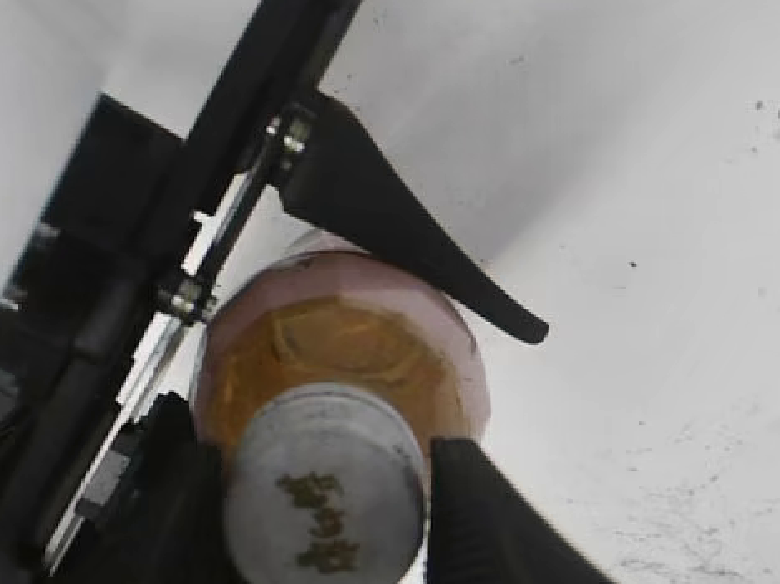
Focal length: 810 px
up/down move to align with the cap at (322, 498) (tool frame) ... 0.7 cm up
L/R offset to the cap at (322, 498) ... 0.1 cm to the left
